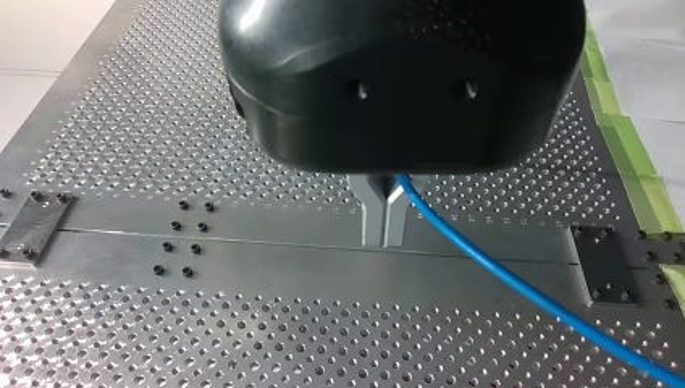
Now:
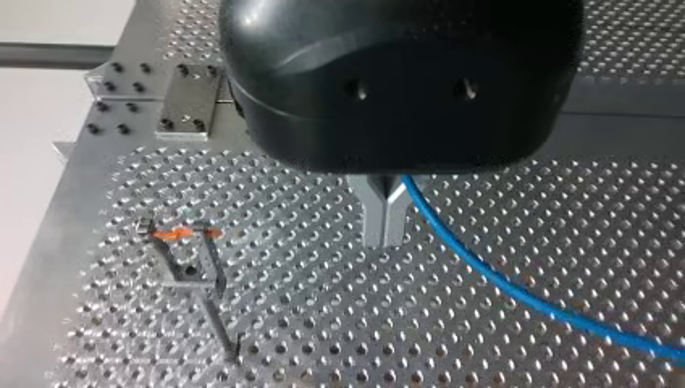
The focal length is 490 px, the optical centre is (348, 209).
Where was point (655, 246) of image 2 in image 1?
out of view
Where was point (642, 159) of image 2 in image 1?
[446, 305]
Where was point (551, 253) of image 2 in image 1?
out of view
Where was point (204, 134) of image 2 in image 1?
[32, 264]
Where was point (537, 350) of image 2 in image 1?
out of view
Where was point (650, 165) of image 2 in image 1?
[452, 312]
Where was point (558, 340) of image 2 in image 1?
out of view
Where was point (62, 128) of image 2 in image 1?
out of view
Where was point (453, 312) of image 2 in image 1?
out of view
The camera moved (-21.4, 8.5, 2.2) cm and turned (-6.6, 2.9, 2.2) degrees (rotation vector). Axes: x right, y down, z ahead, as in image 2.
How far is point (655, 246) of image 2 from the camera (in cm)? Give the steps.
Match in image 1: out of view, so can't triangulate
Depth ~ 43.8 cm
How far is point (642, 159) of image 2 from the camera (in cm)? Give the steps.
Match in image 1: (446, 305)
Lens distortion: small
With the camera's turn undone = (446, 305) rotated by (6.6, -2.9, -2.2) degrees = (422, 244)
Disparity in x = 422 - 642 = -220 px
Pixels from centre = 422 - 348 = 74 px
Depth = (focal length * move right - pixels from centre * move ahead) / disparity = (490 * (-21.4) - 74 * 2.2) / (-220) = (-10486 - 162.8) / (-220) = -10648.8 / (-220) = 48.4 cm
